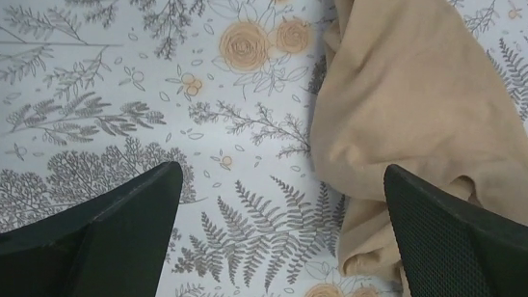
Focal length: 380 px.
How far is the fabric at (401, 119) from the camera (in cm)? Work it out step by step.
True size ≈ 16.6 cm
Endpoints: (311, 142), (507, 94)
Size in pixels = √((507 - 311)² + (142 - 94)²) = 202 px
Distance = focal length × true size / size in pixels = 380 × 16.6 / 202 = 31.2 cm
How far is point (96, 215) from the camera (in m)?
0.090
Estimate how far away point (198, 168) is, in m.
0.301
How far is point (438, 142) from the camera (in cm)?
28.0
